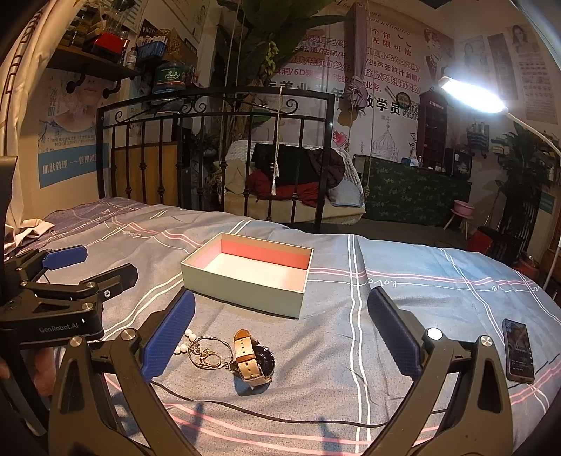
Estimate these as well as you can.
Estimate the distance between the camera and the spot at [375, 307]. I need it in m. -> About 0.10 m
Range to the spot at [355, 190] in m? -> About 1.60 m
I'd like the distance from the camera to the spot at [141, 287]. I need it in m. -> About 0.30 m
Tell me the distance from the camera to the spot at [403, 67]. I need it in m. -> About 2.11 m
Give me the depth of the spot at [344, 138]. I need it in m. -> About 2.51 m
